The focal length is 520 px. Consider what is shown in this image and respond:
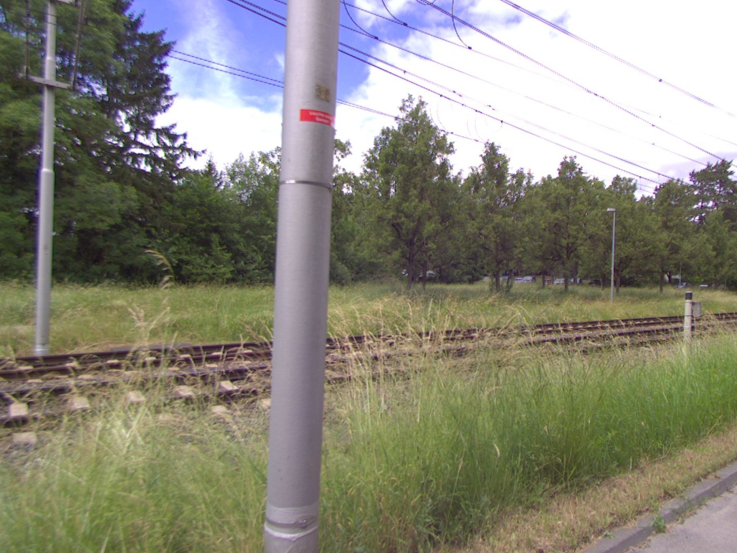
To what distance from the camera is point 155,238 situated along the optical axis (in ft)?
93.2

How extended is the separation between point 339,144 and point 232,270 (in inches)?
1201

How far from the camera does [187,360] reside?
9.66m

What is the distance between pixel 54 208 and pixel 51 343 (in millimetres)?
26158

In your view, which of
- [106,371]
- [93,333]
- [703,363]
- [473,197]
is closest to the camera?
[703,363]

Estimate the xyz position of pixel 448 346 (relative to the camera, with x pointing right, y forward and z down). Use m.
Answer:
(1.88, 12.07, 1.58)

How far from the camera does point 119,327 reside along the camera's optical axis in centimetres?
1387

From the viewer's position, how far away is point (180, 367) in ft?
29.4

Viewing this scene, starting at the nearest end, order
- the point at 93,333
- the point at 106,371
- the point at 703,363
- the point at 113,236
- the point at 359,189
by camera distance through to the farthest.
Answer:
the point at 703,363 < the point at 106,371 < the point at 93,333 < the point at 359,189 < the point at 113,236

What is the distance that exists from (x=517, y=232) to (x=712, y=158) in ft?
188

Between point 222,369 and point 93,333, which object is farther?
point 93,333

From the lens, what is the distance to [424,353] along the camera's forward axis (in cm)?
1051

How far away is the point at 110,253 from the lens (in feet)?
90.0

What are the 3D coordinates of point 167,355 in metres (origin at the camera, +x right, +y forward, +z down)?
(-3.98, 10.80, 1.53)

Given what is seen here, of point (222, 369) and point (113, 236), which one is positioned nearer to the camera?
point (222, 369)

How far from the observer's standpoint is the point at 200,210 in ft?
99.9

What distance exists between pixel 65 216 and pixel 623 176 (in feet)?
124

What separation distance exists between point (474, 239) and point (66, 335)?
24879 mm

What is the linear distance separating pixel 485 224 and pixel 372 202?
8.08 meters

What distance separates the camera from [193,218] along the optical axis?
29663 millimetres

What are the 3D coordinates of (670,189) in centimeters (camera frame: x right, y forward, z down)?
(2618, 4311, -728)

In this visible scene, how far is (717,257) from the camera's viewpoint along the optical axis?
51.4m

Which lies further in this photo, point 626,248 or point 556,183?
point 626,248
